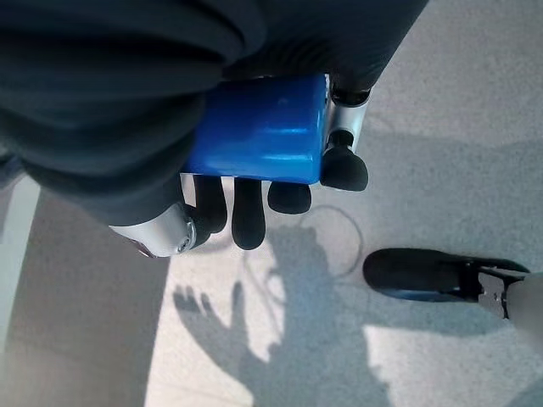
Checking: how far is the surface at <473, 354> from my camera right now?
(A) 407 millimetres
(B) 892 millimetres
A
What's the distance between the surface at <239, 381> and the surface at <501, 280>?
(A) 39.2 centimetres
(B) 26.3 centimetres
A
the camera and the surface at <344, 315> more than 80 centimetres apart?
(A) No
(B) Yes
A
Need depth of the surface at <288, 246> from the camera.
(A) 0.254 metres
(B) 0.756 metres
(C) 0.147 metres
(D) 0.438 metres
D
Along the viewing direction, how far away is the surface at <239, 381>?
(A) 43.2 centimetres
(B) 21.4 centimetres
A
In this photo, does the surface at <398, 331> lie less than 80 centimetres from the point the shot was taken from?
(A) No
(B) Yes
B
